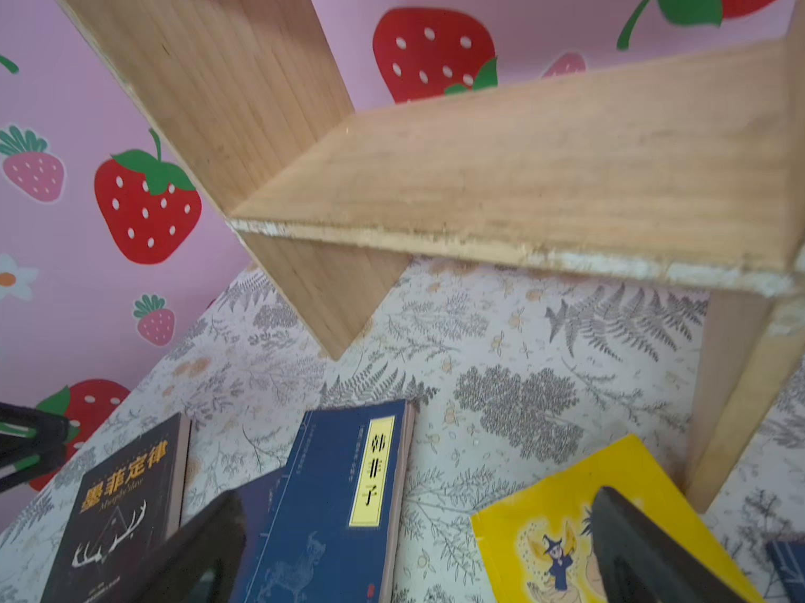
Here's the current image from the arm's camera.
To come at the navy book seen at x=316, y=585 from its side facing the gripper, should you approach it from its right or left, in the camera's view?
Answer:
Right
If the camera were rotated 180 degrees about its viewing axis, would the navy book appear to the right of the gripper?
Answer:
Yes
